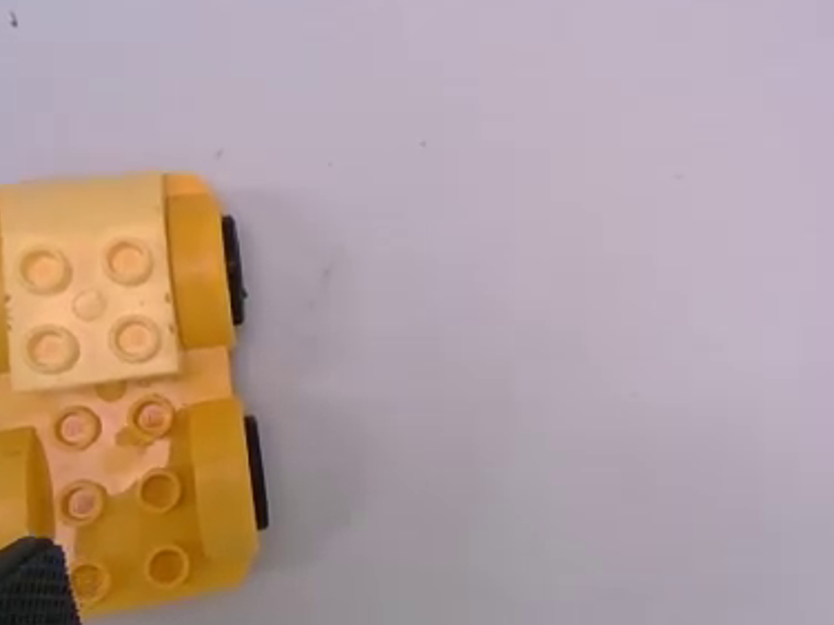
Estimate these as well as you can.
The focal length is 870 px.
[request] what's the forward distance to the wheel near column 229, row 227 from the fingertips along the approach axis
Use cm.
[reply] ~11.9 centimeters
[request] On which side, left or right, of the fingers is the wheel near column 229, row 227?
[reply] left
